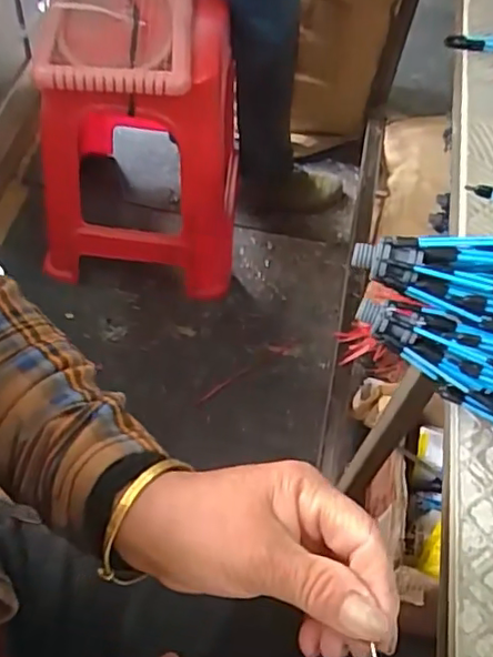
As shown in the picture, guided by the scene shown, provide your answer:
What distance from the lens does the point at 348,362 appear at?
1171 millimetres

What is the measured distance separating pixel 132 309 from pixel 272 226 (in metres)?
0.41

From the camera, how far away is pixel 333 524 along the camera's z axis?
0.26 m

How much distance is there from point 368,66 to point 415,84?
0.53 meters

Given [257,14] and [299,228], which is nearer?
[257,14]

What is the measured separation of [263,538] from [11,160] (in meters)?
1.46

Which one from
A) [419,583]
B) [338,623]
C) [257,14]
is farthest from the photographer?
[257,14]

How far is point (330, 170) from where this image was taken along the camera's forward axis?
5.346 ft

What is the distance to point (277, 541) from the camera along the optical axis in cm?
25.0

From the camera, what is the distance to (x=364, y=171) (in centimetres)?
157.1

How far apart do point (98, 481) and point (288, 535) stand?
89 millimetres

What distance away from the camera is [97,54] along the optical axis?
106.0 centimetres

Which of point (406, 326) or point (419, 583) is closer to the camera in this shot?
point (406, 326)

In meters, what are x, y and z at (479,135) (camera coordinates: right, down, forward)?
(0.189, -0.154, 0.553)

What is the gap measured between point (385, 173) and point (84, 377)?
129.3 centimetres

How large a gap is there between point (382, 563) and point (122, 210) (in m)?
1.36

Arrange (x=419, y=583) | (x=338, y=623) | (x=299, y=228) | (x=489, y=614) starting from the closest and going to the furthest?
1. (x=338, y=623)
2. (x=489, y=614)
3. (x=419, y=583)
4. (x=299, y=228)

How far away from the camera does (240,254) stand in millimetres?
1447

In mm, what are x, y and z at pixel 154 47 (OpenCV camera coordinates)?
(-147, -438, 1063)

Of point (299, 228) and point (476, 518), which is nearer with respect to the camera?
point (476, 518)

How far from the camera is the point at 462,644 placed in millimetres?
309

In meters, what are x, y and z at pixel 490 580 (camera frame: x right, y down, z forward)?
(0.128, 0.134, 0.329)

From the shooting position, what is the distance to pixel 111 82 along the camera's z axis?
999mm
